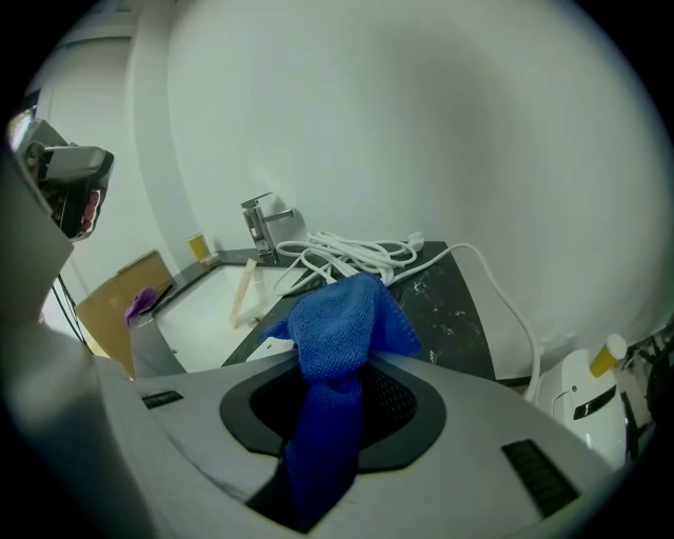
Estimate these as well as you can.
From where the picture was taken, the blue cloth @ (340,338) is about 8.2 cm away.
Looking at the surface at (415,240) and the surface at (310,399), the camera sits closer to the surface at (310,399).
Along the camera's viewing axis, the surface at (292,357) is 8.4 cm out.
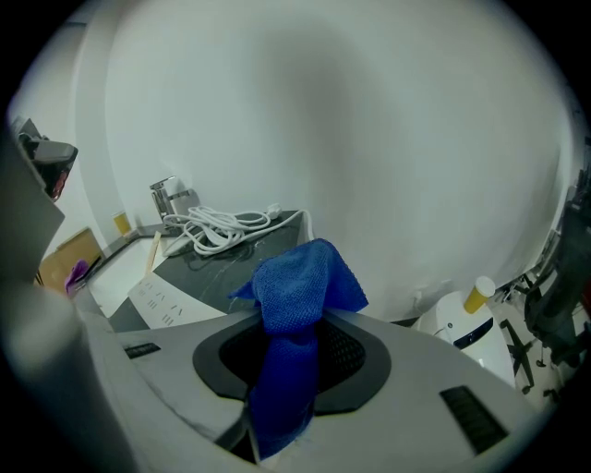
From where the picture was taken, the cloth @ (295,291) is about 8.5 cm away.
Looking at the surface at (286,178) and the surface at (301,345), the camera sits closer to the surface at (301,345).
Along the camera's viewing axis, the surface at (222,120) is 34.9 cm out.
